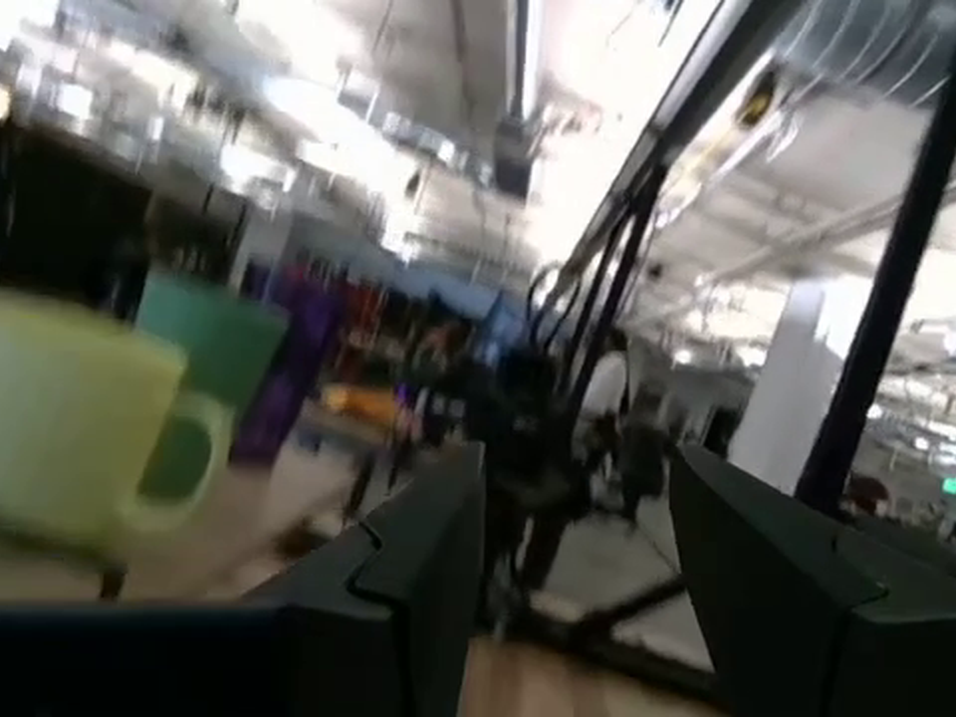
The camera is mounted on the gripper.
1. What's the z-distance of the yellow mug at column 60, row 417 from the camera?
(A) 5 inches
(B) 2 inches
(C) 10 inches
(C) 10 inches
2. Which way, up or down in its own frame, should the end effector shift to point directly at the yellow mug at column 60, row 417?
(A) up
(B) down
(B) down
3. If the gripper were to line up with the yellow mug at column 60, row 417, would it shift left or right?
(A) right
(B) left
(B) left
